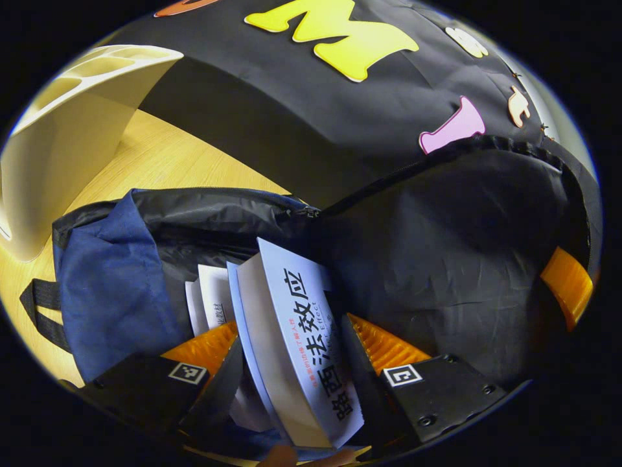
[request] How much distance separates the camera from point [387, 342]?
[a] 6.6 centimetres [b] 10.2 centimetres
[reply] b
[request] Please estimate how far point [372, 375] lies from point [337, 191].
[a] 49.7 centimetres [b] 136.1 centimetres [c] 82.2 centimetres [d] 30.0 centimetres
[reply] a
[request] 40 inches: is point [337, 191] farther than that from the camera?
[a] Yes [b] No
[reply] b
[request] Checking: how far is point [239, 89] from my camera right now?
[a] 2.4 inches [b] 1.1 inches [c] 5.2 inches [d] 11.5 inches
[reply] d
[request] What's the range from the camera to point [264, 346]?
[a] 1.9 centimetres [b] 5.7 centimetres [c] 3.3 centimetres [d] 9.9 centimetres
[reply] d
